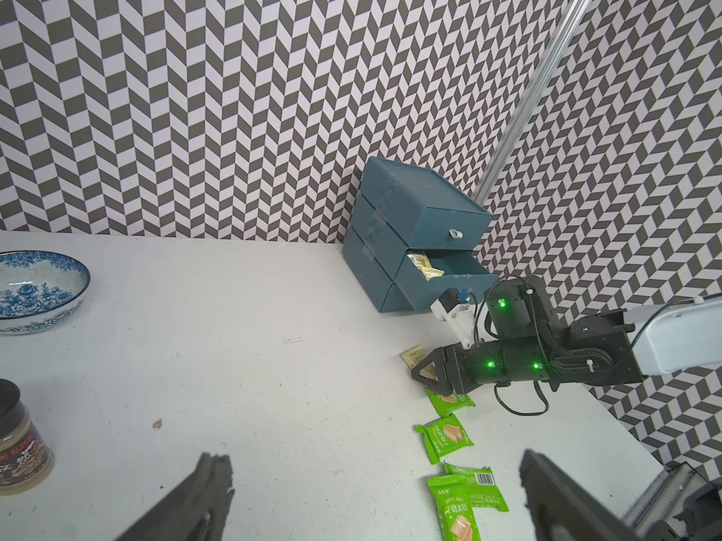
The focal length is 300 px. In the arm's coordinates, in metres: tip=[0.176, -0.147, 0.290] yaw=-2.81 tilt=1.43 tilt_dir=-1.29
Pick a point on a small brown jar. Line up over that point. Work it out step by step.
Small brown jar: at (14, 460)
Going straight down, the gripper lands: below the image
Error right in the image ≈ -0.218 m
Error up in the image ≈ 0.079 m
Image right, in the arm's axes = (cos(yaw), sin(yaw)) = (cos(-2.81), sin(-2.81)) = (-0.946, -0.326)
Image up, in the arm's axes = (-sin(yaw), cos(yaw)) = (0.326, -0.946)
Move = error right × image right + error up × image up = -0.218 × (-0.946, -0.326) + 0.079 × (0.326, -0.946) = (0.232, -0.004) m
Target = tip + move = (0.176, -0.147) + (0.232, -0.004) = (0.408, -0.151) m
Distance to move = √(0.232² + (-0.004)²) = 0.232 m
Lined up before moving (within 0.02 m)? 0.232 ≥ 0.02, so no
